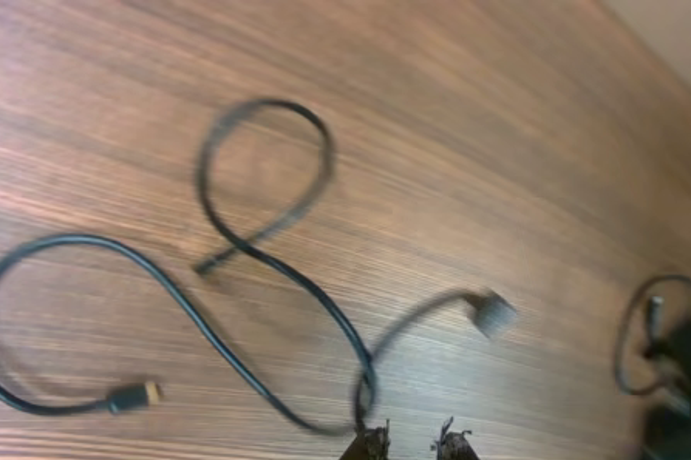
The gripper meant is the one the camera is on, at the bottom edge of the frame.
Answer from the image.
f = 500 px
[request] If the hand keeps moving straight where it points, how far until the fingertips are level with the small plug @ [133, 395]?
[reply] ~0.18 m
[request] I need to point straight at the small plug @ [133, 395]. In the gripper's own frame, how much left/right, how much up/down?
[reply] left: 0.18 m, then down: 0.14 m
